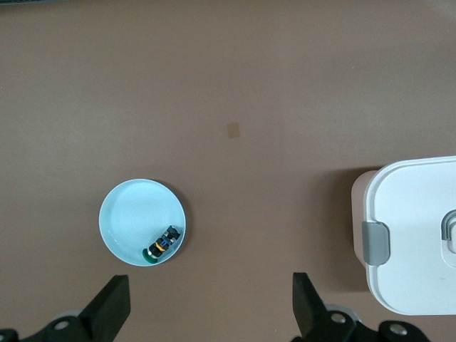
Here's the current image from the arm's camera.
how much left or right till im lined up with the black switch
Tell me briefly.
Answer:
Probably 0.125 m to the left.
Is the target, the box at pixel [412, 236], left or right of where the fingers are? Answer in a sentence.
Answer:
Pretty sure it's right.
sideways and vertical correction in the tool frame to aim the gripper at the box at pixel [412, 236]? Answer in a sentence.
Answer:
Move the gripper 0.278 m to the right and 0.050 m down.
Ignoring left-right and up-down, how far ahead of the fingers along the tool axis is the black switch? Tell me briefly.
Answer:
0.378 m in the pointing direction.
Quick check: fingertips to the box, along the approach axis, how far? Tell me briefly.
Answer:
Approximately 0.235 m.
